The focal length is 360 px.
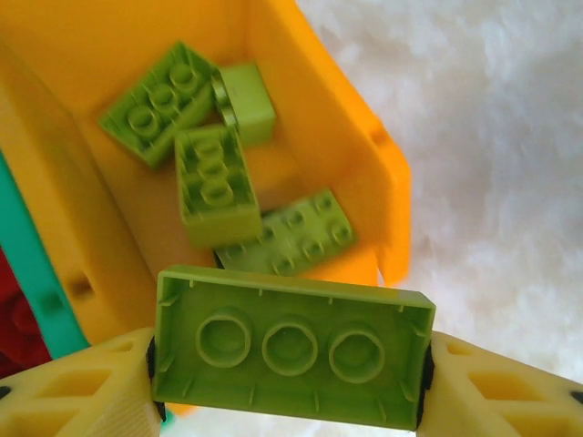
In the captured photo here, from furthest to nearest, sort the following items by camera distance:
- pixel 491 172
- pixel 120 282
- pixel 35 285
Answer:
pixel 491 172, pixel 120 282, pixel 35 285

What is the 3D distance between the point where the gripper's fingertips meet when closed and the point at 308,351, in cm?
1.2

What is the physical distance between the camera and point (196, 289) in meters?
0.08

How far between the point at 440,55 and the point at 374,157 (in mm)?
152

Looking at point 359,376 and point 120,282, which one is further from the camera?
point 120,282

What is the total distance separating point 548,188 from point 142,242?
244mm

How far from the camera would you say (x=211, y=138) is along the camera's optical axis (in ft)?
0.60

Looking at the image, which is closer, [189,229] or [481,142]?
[189,229]

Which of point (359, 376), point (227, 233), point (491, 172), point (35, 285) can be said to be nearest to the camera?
point (359, 376)

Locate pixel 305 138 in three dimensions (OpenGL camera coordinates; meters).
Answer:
(0.010, 0.041, -0.178)

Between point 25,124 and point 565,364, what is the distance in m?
0.28

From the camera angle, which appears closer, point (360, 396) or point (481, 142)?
point (360, 396)

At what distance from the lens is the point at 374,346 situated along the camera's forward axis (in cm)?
8.3

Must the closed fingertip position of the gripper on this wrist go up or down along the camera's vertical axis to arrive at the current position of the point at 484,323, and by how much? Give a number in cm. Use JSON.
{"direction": "down", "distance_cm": 2.3}

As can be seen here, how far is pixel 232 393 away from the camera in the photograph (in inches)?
3.33

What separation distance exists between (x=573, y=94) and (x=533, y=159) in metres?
0.06

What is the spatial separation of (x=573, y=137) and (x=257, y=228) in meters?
0.22

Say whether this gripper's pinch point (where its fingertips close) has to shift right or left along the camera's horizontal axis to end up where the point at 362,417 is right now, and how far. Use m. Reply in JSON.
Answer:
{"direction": "right", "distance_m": 0.017}

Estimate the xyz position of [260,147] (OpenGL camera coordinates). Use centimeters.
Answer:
(-1.4, 4.2, -20.5)

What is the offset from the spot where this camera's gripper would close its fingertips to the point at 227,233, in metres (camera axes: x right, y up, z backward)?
(-0.026, 0.029, -0.060)

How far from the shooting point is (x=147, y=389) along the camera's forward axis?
84mm

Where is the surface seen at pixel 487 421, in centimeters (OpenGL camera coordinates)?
(3.4, -3.3, -5.9)

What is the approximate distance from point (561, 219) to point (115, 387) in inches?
10.02

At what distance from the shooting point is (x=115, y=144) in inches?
7.78

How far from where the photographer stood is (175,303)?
8.5cm

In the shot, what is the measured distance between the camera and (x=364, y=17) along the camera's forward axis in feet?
0.78

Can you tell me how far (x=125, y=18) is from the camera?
16.1cm
